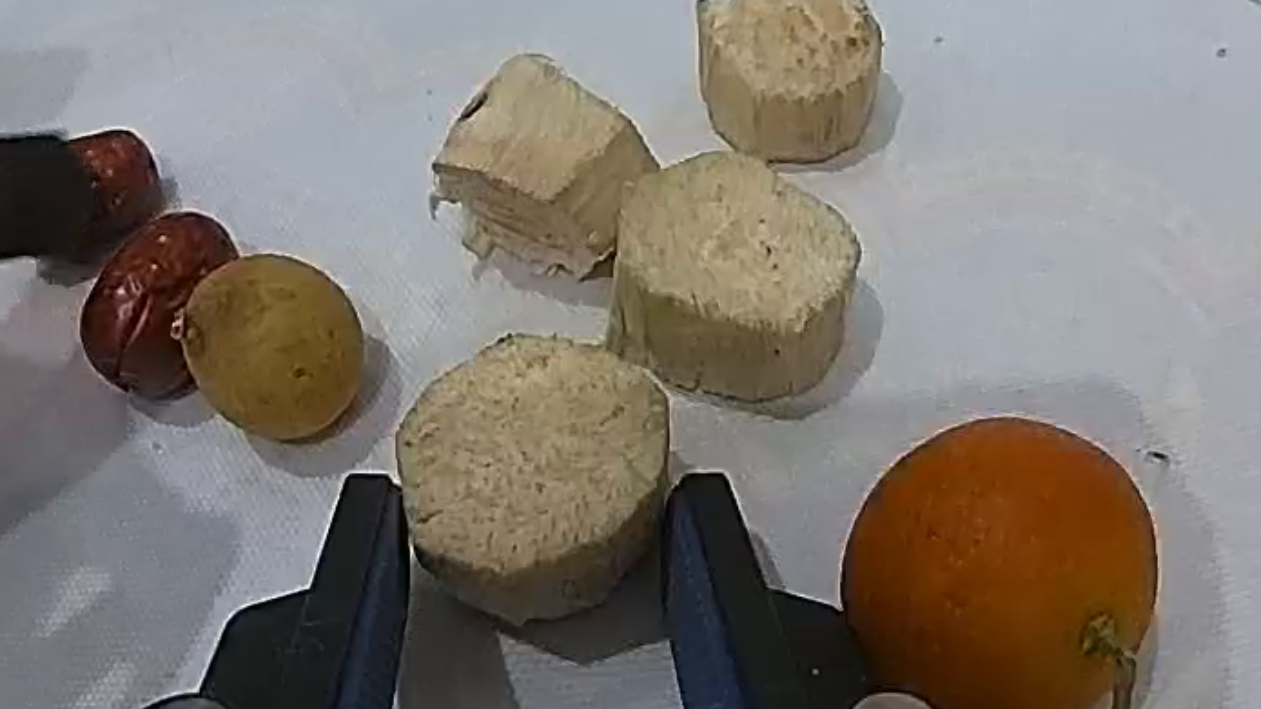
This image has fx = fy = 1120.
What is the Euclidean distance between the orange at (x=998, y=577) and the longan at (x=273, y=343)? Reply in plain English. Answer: Straight line: 9.0 cm.
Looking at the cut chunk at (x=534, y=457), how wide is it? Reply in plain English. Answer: 2.9 cm or so.
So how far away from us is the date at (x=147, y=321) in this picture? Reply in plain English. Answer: That's 15.1 cm.
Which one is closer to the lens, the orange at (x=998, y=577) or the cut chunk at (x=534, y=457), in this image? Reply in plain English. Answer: That's the orange.
